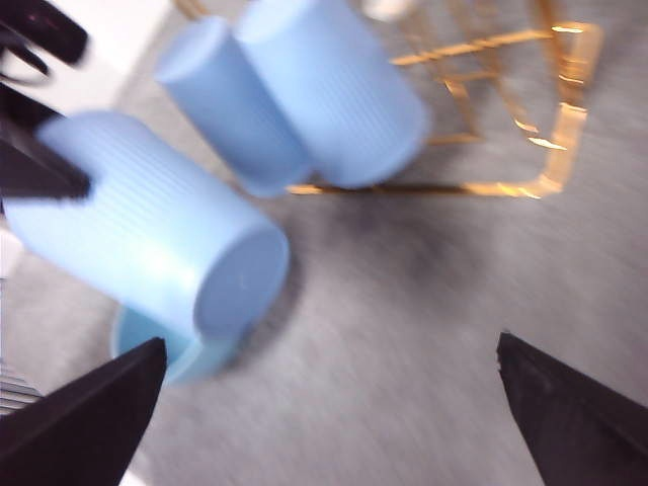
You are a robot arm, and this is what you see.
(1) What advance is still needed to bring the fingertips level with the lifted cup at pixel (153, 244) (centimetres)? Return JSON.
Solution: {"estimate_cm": 7.3}
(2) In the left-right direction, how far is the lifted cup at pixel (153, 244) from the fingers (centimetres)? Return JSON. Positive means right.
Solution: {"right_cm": -7.5}
